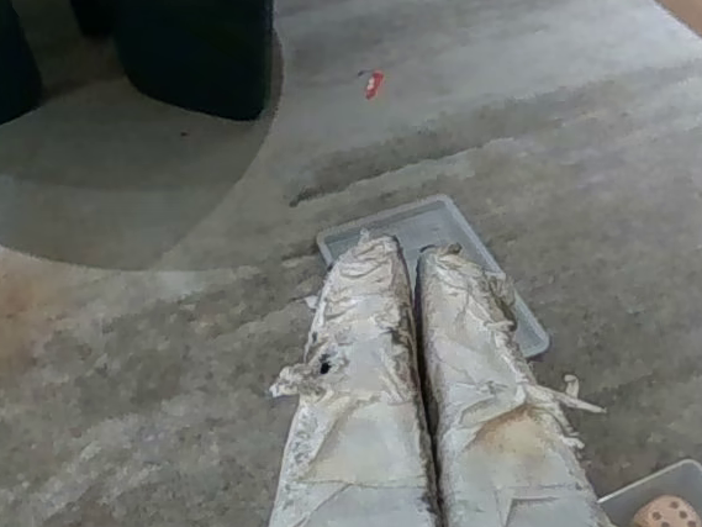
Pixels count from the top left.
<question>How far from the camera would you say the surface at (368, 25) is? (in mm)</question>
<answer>About 1354 mm from the camera.</answer>
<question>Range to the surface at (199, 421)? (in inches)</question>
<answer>The depth is 33.1 in.</answer>
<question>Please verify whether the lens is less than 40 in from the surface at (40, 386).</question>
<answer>Yes.</answer>
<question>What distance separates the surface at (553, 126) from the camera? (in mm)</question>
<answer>Approximately 1147 mm.</answer>
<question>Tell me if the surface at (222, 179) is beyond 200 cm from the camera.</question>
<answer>No.</answer>
